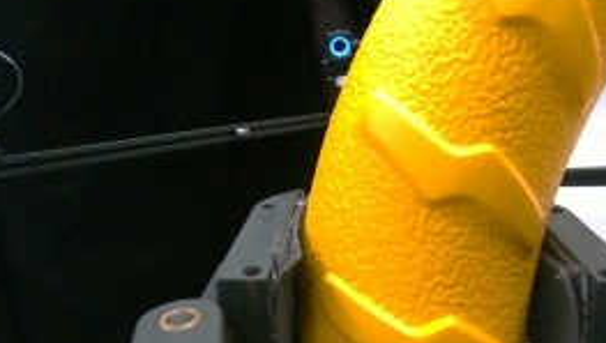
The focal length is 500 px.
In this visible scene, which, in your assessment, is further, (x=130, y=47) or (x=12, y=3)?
(x=130, y=47)

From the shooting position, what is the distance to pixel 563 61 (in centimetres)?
6.2

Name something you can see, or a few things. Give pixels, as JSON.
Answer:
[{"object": "ring", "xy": [441, 249]}]

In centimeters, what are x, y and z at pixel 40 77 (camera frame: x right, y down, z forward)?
(-52.3, -18.8, 109.3)

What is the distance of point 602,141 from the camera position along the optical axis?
1523 mm

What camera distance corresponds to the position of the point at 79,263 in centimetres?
116.5

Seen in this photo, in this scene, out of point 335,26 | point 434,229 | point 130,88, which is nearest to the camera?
point 434,229

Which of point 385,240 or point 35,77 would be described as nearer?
point 385,240

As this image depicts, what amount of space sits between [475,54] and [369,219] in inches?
1.02

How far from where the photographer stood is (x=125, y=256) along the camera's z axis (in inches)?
47.80

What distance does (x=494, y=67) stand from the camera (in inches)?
2.45

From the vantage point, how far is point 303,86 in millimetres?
1479

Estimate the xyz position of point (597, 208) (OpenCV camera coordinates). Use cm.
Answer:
(98.8, 12.1, 156.4)

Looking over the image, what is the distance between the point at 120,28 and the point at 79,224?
0.445 m

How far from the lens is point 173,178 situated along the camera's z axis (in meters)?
1.268

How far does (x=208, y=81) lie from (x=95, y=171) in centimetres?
34.8

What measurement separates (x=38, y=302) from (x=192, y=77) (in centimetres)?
61.5

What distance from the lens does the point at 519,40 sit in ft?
0.201
